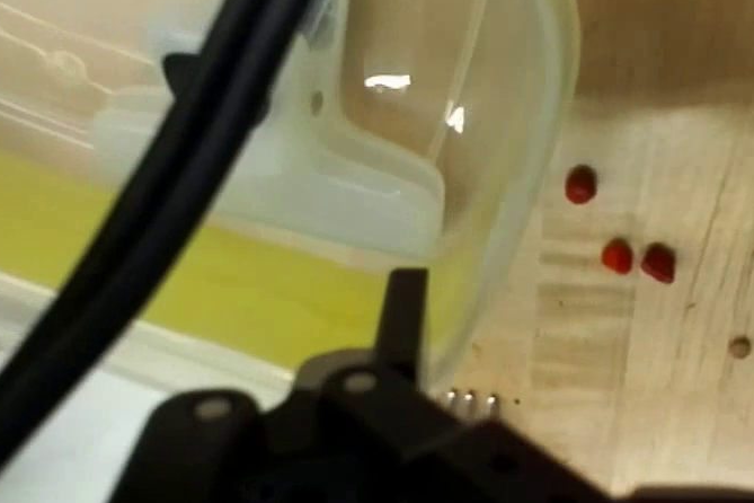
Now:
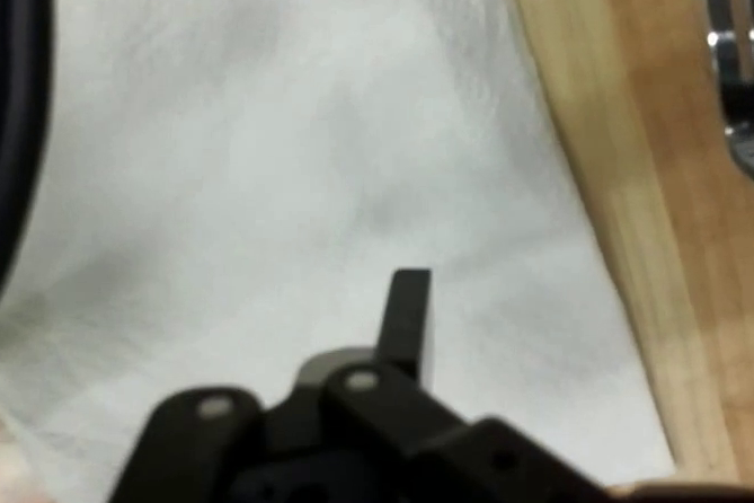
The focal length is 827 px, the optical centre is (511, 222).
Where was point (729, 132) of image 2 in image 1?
out of view
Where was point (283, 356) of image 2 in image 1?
out of view
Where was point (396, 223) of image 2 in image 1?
out of view
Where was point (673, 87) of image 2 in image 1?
out of view
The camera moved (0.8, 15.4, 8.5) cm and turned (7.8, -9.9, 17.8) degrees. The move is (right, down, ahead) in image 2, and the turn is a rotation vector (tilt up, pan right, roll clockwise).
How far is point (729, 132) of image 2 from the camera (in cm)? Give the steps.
Same point in image 1: out of view, so can't triangulate
Depth ≈ 16.1 cm
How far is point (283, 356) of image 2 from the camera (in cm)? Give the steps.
Same point in image 1: out of view, so can't triangulate
Depth ≈ 20.0 cm
